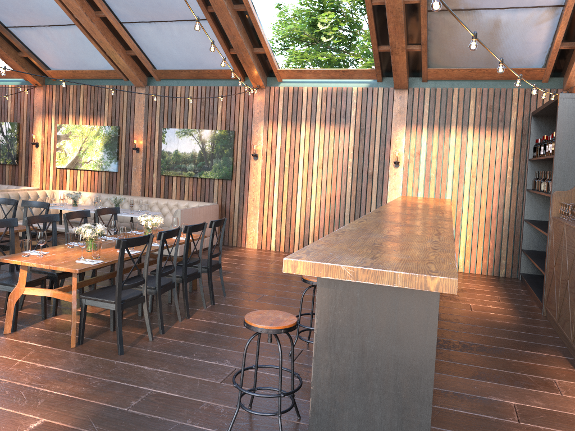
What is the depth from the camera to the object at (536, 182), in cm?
806.6
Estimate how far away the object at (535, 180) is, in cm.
815.5
